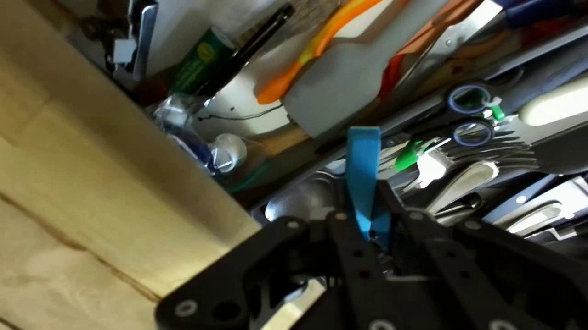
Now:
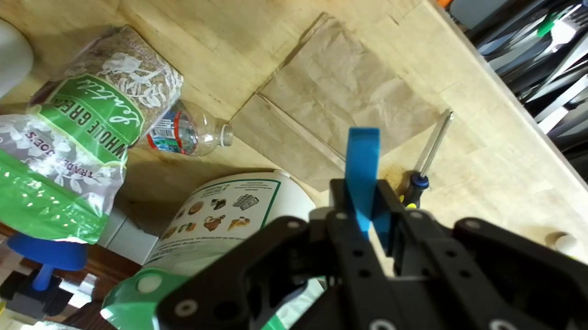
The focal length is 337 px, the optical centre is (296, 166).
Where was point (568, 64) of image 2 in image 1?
[436, 207]
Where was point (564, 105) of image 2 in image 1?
hidden
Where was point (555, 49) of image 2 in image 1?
[421, 185]
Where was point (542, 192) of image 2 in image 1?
out of view
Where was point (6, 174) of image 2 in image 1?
out of view
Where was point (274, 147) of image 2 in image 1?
out of view
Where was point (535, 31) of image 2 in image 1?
[394, 160]
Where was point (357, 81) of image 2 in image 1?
out of view
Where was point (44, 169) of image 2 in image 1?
out of view
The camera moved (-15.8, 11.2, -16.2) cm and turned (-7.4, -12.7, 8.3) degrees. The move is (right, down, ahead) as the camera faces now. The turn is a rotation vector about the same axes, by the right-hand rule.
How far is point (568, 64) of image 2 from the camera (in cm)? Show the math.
Same point in image 1: (436, 207)
Lens distortion: small
Corrected for the turn = (436, 207) rotated by (7.4, 12.7, -8.3) degrees = (535, 137)
Shift in y = 137 - 64 = 73 px
Pixels from centre = 137 - 166 = -29 px
Depth = (focal length * move down - pixels from centre * move ahead) / shift = (337 * 11.2 - (-29) * (-16.2)) / 73 = (3774.4 - 469.8) / 73 = 3304.6 / 73 = 45.3 cm
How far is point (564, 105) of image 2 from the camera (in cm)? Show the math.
Same point in image 1: hidden, so can't triangulate
Depth ~ 48.3 cm
